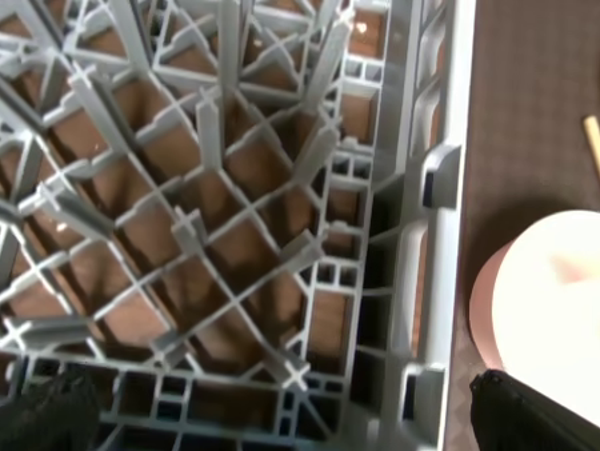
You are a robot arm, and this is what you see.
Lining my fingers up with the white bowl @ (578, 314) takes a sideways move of 6 in to the right.
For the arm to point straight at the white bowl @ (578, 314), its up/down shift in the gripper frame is 2 in down.
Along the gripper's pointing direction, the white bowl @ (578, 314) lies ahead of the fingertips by 4 in.
